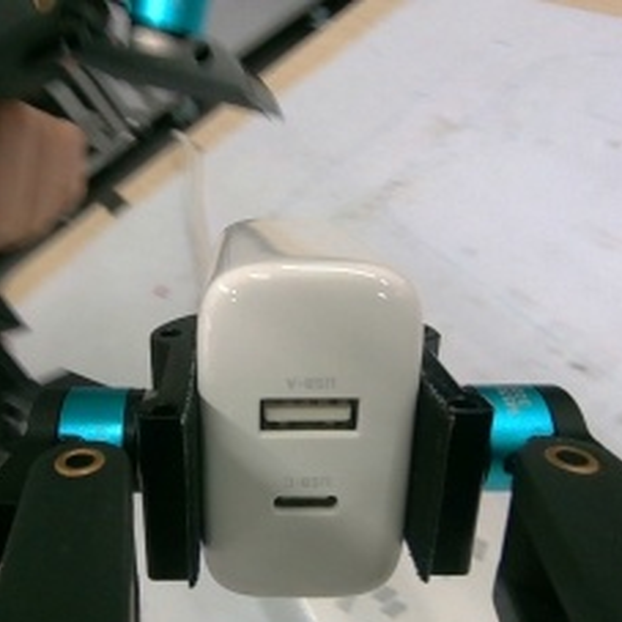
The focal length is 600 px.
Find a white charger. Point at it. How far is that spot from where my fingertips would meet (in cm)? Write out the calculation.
Where the fingertips would meet: pixel (273, 362), depth: about 11.2 cm
White charger: pixel (311, 338), depth: about 8.1 cm
Forward = object depth - fingertip depth = 8.1 - 11.2 = -3.1 cm
Right of the fingertips: about 0.3 cm
Down from the fingertips: about -0.5 cm
Straight-line distance = sqrt(forward^2 + right^2 + down^2) = sqrt((-3.1)^2 + 0.3^2 + (-0.5)^2) = 3.2 cm
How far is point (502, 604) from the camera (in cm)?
7.3
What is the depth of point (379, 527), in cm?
8.8
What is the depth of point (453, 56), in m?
0.46
